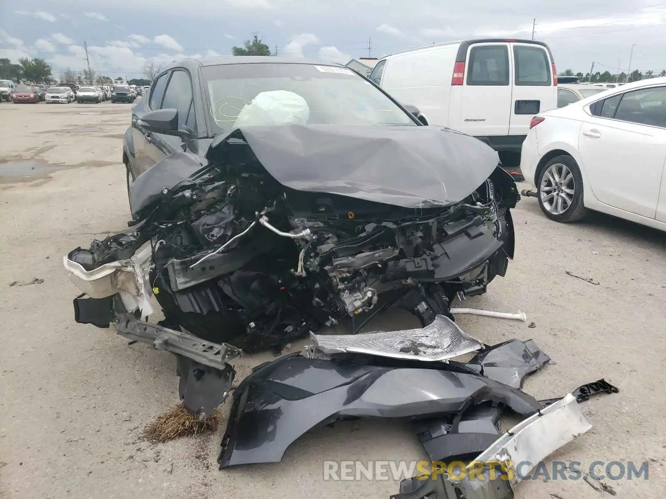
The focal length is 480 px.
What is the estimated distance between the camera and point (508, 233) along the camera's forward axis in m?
3.44

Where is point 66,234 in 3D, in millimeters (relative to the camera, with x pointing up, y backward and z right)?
(169, -5484, -3045)

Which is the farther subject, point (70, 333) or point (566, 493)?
point (70, 333)

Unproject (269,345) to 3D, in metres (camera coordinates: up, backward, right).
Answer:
(-0.61, -3.04, -0.40)

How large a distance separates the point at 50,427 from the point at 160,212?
1.26 metres

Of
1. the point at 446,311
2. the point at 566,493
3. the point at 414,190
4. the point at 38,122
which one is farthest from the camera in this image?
the point at 38,122

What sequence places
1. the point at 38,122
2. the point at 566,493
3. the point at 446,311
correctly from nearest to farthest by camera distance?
the point at 566,493 → the point at 446,311 → the point at 38,122

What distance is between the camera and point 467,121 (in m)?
7.87

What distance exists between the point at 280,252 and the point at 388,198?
80 cm

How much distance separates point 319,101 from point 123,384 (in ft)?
7.86

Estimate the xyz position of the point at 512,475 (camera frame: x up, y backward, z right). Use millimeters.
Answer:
(-910, -1929, 720)

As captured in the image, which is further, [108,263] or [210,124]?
[210,124]

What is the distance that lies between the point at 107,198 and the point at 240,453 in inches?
241

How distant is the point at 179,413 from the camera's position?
2508 mm

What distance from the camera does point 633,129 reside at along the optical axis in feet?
15.6

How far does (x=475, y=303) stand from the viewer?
3.78 m

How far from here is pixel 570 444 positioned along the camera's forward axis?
7.48ft

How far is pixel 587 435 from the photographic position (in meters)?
2.35

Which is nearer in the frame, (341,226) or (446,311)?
(341,226)

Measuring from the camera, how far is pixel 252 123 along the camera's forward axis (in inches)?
128

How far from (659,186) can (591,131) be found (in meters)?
1.05

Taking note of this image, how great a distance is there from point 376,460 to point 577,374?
1427mm

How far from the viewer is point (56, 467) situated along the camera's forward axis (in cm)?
222
